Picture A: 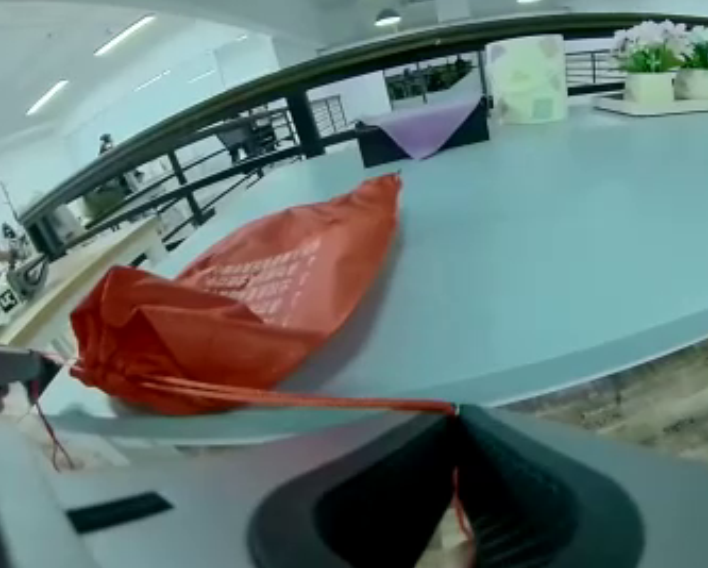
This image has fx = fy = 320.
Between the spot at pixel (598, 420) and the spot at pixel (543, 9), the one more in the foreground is the spot at pixel (598, 420).
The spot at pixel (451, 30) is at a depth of 68.5 centimetres.
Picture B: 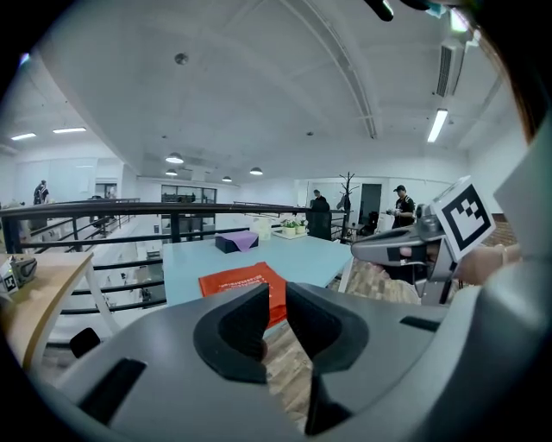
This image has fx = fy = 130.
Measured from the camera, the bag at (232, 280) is 40.4 centimetres away.
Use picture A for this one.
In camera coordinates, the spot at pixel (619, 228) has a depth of 18.5 centimetres.
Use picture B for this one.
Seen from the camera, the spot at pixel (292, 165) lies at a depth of 464.2 centimetres.
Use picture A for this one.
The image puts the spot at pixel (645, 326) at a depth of 11.8 centimetres.
